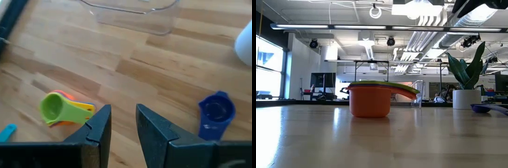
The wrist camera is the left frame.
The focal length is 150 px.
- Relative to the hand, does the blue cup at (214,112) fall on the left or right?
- Easy: right.
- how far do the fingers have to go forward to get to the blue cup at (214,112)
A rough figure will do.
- About 15 cm.
